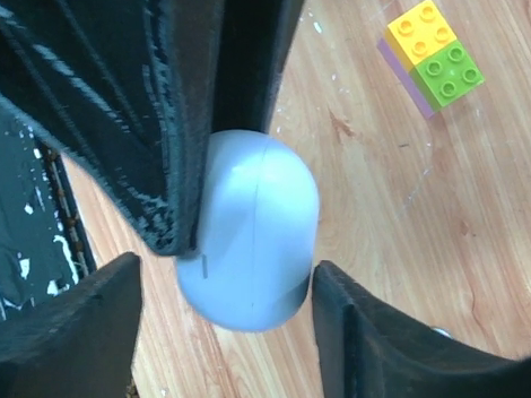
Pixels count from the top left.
Operator: left or right of the gripper, the yellow brick at (420, 33)?
Robot: Right!
Operator: from the fingertips, is the green-and-yellow toy brick at (447, 75) under 40 cm away
True or false?
Robot: True
Operator: Say the depth of the yellow brick at (420, 33). Answer in centimetres. A rough figure will do.
Robot: Looks like 31 cm.
